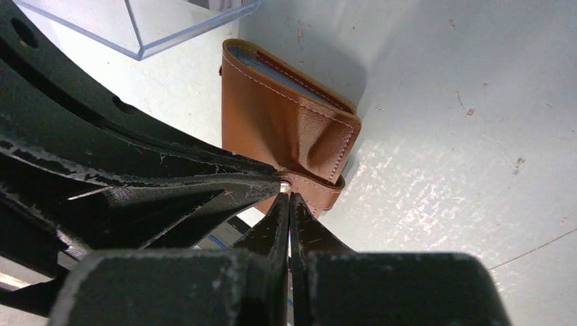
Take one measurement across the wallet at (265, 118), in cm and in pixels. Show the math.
True size ~ 7.4 cm
Opposite edges: (222, 92), (344, 166)
Size in pixels = sqrt((344 - 222)**2 + (166 - 92)**2) = 143 px
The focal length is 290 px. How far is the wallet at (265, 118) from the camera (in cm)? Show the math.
Distance = focal length * true size / size in pixels = 290 * 7.4 / 143 = 15.0 cm
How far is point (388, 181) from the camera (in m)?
0.146
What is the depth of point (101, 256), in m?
0.035
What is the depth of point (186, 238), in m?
0.135
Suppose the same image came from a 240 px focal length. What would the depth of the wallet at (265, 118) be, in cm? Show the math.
Distance = focal length * true size / size in pixels = 240 * 7.4 / 143 = 12.4 cm
